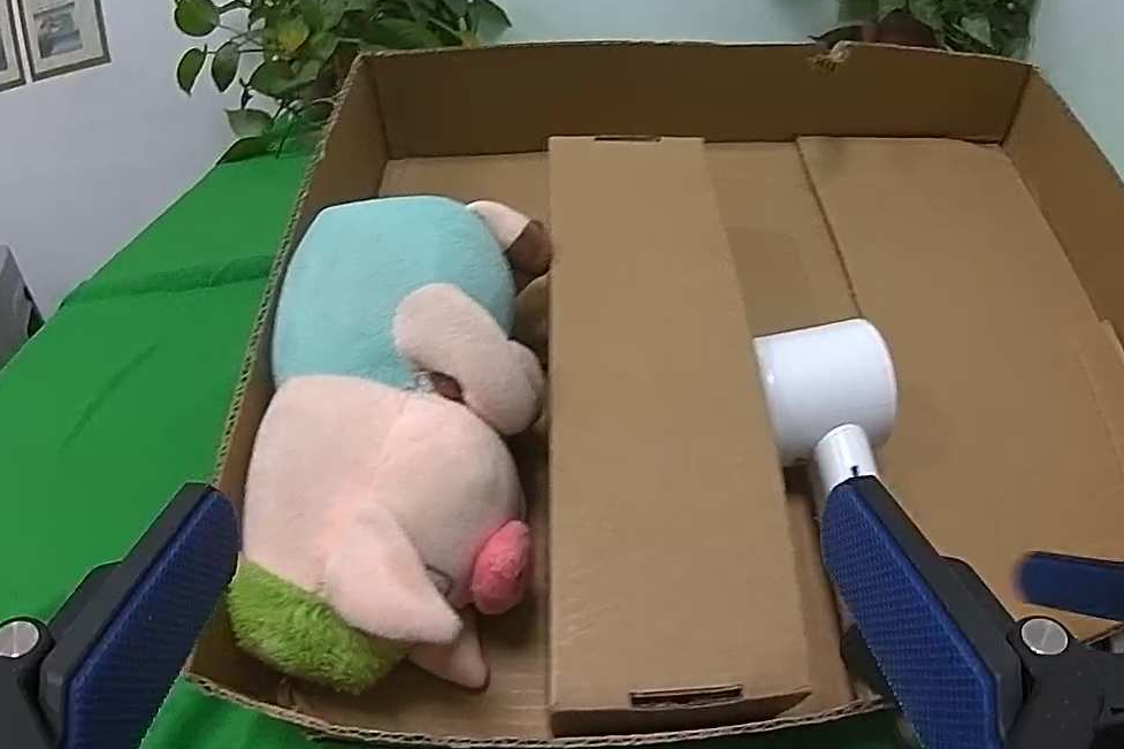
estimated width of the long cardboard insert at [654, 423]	7.8 centimeters.
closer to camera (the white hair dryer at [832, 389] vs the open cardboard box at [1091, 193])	The white hair dryer.
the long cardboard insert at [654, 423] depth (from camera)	23.9 centimeters.
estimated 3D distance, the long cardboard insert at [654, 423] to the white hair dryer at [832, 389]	7.8 centimeters.
